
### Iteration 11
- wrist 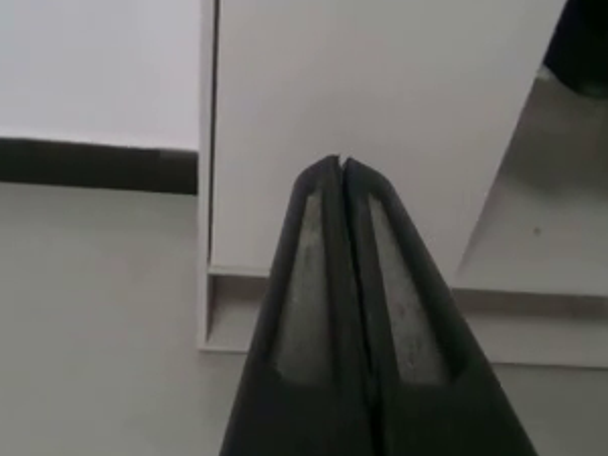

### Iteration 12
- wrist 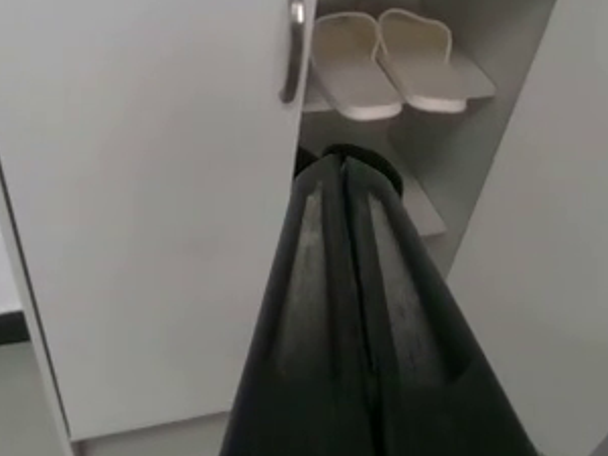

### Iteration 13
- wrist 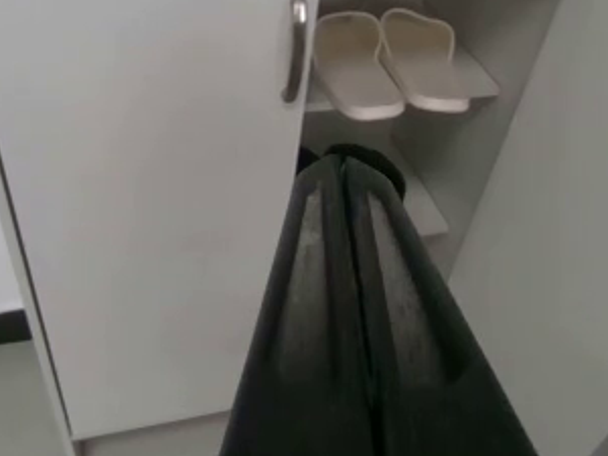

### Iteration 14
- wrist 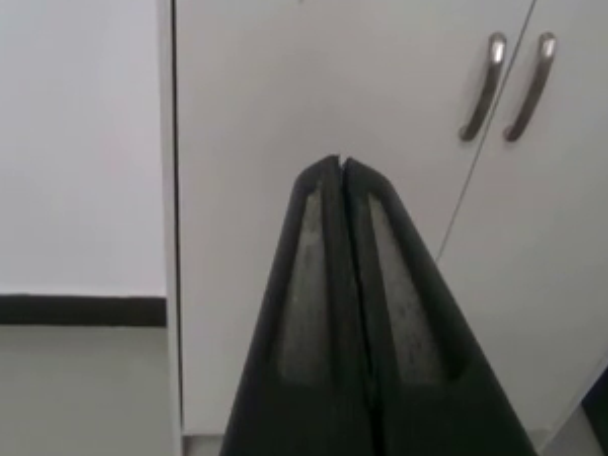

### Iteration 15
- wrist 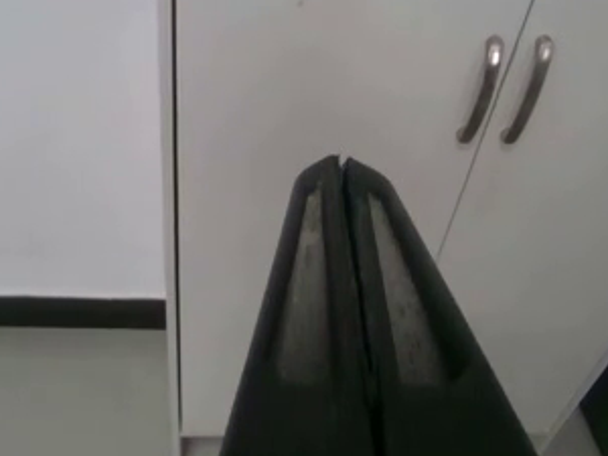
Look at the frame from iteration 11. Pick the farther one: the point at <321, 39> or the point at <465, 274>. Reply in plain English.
Between the point at <321, 39> and the point at <465, 274>, the object deeper in the scene is the point at <465, 274>.
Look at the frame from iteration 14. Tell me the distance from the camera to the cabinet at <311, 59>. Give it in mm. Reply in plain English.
The distance from the camera to the cabinet at <311, 59> is 424 mm.
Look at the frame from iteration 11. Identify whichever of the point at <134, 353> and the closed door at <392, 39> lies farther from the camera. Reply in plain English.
Between the point at <134, 353> and the closed door at <392, 39>, the more distant from the lens is the point at <134, 353>.
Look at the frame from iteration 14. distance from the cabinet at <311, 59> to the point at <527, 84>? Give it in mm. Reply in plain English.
The actual distance between the cabinet at <311, 59> and the point at <527, 84> is close to 154 mm.
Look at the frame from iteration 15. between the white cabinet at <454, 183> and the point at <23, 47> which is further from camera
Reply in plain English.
Of the white cabinet at <454, 183> and the point at <23, 47>, the more distant from the viewpoint is the point at <23, 47>.
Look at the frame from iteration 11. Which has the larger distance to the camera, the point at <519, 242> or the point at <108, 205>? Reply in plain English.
Looking at the point at <519, 242> and the point at <108, 205>, the one further back is the point at <108, 205>.
